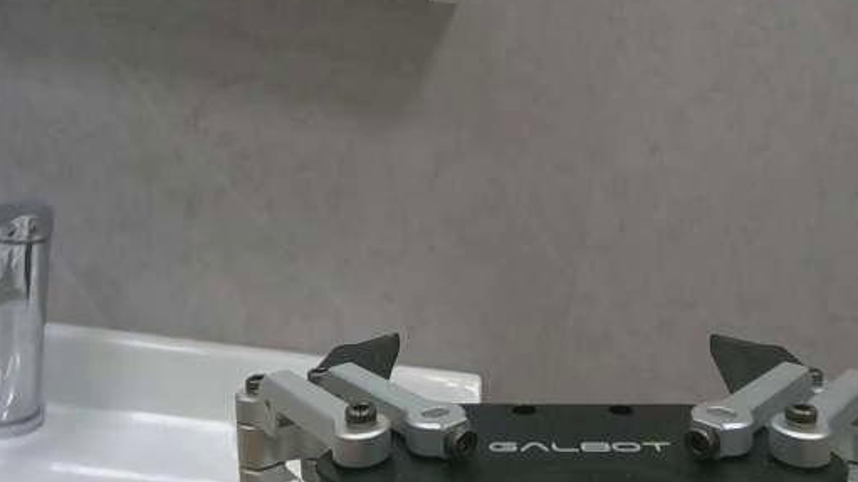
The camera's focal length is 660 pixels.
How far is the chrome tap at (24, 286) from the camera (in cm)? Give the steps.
Actual size ≈ 19.7 cm
Edge pixels: (24, 202), (24, 432)
Size in pixels = 432 − 202 = 230 px
Depth = focal length × actual size ÷ size in pixels = 660 × 19.7 ÷ 230 = 56.5 cm
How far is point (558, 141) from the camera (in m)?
0.67
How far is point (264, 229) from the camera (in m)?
0.64
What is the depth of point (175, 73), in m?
0.61
